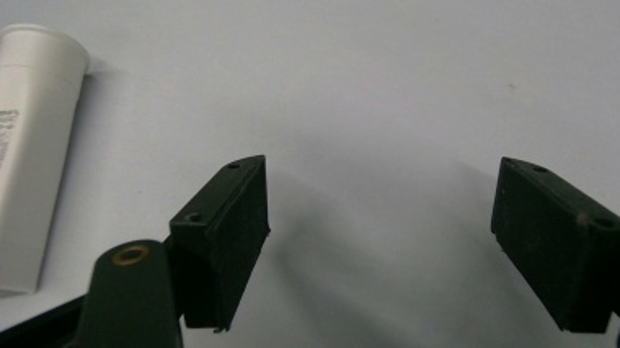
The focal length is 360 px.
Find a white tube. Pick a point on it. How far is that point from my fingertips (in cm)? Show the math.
Where the fingertips would meet: pixel (373, 172), depth ≈ 11.2 cm
White tube: pixel (44, 58), depth ≈ 12.2 cm
Ahead = object depth - fingertip depth = 12.2 - 11.2 = 1.0 cm
Right of the fingertips ≈ -11.3 cm
Down from the fingertips ≈ -3.9 cm
Total distance = √(ahead² + right² + down²) = √(1.0² + (-11.3)² + (-3.9)²) = 12.0 cm
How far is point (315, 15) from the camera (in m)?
0.16
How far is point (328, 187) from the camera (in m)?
0.12
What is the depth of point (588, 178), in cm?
11.9
